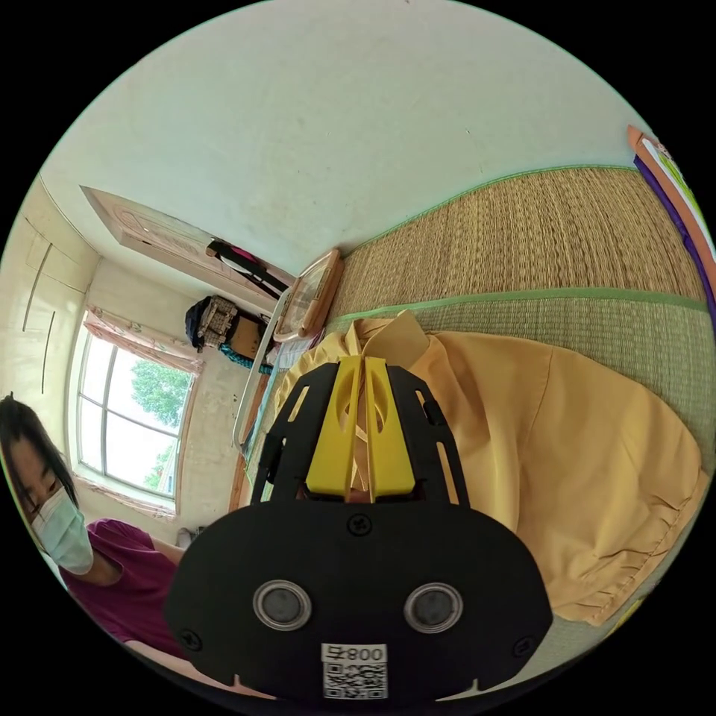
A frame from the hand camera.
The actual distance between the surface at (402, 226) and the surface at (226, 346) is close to 228.1 cm.
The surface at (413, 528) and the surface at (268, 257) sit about 115.8 cm from each other.
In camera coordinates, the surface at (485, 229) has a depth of 29.5 cm.
